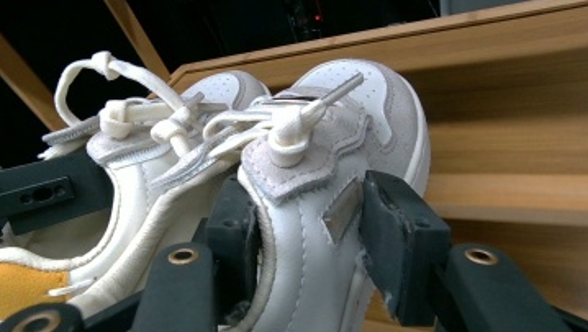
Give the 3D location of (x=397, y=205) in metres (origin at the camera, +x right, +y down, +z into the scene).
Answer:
(0.023, 0.009, 0.079)

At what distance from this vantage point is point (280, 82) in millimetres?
337

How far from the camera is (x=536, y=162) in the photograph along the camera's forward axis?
0.174 m

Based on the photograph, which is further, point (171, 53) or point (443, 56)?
point (171, 53)

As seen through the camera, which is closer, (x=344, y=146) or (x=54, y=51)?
(x=344, y=146)

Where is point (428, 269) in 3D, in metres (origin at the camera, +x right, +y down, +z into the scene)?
(0.027, 0.021, 0.072)

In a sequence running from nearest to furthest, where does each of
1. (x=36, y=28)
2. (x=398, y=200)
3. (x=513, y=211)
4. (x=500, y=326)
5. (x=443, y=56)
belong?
(x=500, y=326)
(x=398, y=200)
(x=513, y=211)
(x=443, y=56)
(x=36, y=28)

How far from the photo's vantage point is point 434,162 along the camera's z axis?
0.643 ft

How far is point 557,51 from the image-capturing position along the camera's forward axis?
0.785 ft

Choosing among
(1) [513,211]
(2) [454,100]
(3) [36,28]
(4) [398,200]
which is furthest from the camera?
(3) [36,28]

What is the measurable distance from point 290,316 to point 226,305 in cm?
1.5

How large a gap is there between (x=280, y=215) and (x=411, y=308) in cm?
3.4

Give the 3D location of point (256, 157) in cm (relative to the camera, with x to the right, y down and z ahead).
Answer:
(-0.9, -0.2, 8.8)

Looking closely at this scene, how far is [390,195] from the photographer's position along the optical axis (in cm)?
8.4

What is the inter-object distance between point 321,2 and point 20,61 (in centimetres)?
201.8

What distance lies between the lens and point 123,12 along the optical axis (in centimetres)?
37.1

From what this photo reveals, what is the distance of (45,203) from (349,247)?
109 millimetres

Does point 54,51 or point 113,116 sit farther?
point 54,51

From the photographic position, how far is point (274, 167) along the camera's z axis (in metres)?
0.086

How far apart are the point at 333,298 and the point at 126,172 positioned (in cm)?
8.2

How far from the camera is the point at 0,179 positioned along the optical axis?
12.1cm

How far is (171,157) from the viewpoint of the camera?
0.430 feet

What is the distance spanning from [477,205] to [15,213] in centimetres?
18.3
